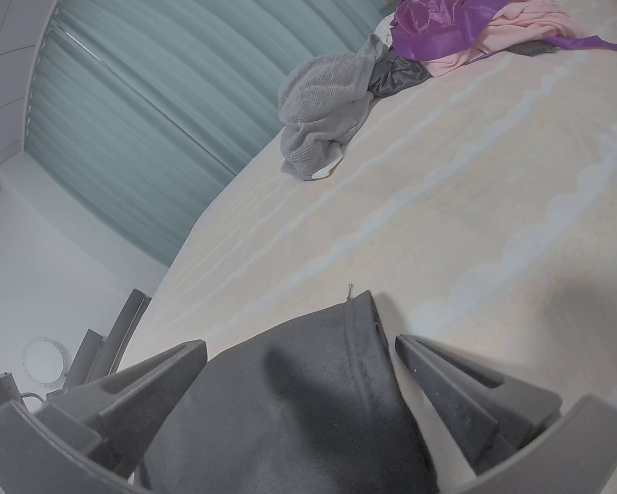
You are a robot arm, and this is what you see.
By my estimate, the point at (206, 289) is 31.9cm from the camera.
The camera sees the point at (422, 160) at a depth of 14.2cm.
The image puts the point at (411, 82) at a depth of 23.0cm.
Measured point to point, the point at (411, 82) and the point at (439, 190) are 23.5cm apart.
From the lens, the point at (387, 292) is about 10.7cm away.
The estimated depth of the point at (442, 346) from the camera is 7.3cm.
In this photo, of the point at (416, 286) and the point at (439, 190), the more distant one is the point at (439, 190).
